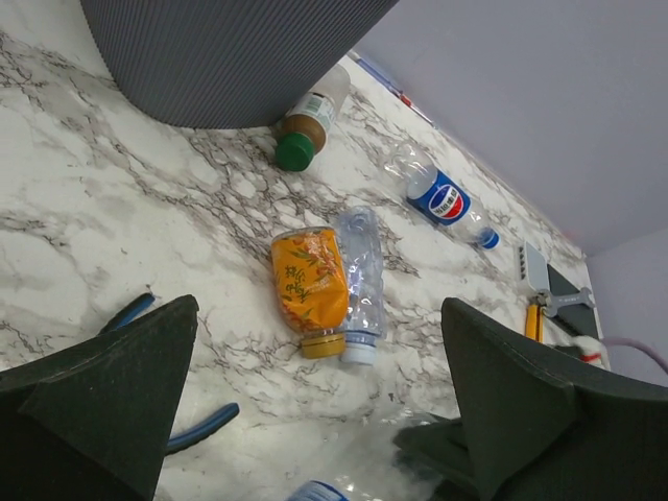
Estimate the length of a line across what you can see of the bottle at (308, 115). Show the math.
True size: about 4.6 cm
Edge pixels: (292, 108), (330, 126)
Size in pixels = sqrt((330 - 292)^2 + (126 - 108)^2) = 42 px
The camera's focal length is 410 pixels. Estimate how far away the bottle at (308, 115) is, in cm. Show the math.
Depth = focal length * true size / size in pixels = 410 * 4.6 / 42 = 44.9 cm
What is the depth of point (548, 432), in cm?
7.5
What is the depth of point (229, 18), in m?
0.295
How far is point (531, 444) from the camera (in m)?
0.081
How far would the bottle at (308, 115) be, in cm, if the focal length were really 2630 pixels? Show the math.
Depth = focal length * true size / size in pixels = 2630 * 4.6 / 42 = 288.0 cm
